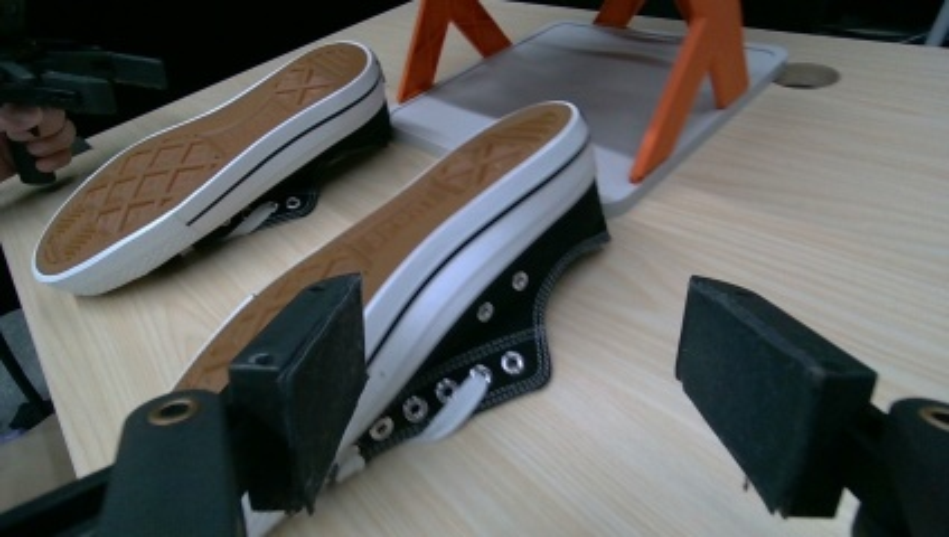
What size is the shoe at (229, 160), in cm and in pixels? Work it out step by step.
Real span ≈ 24.7 cm
Opposite edges: (35, 266), (381, 78)
Apparent span = √((381 − 35)² + (266 − 78)²) = 394 px
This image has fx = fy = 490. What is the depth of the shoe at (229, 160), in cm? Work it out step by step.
Depth = focal length × real span / apparent span = 490 × 24.7 / 394 = 30.7 cm
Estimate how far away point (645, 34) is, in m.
0.45
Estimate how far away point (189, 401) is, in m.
0.06
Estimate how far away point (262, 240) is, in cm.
33.2
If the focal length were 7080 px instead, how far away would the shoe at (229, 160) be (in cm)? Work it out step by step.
Depth = focal length × real span / apparent span = 7080 × 24.7 / 394 = 443.8 cm
